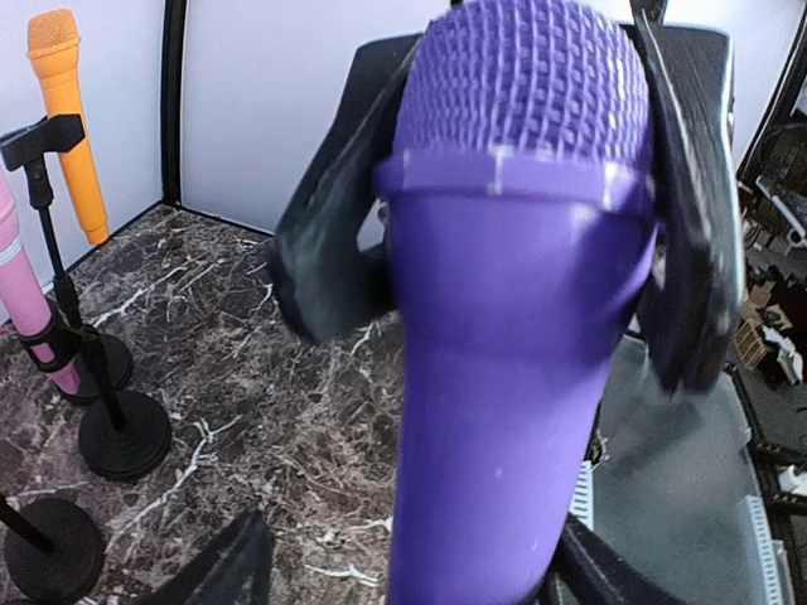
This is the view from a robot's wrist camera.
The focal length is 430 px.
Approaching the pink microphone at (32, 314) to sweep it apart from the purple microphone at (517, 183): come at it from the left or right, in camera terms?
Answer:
Right
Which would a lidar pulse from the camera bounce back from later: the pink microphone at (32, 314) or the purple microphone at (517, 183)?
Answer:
The pink microphone
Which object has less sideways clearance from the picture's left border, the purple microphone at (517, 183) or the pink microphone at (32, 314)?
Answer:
The pink microphone
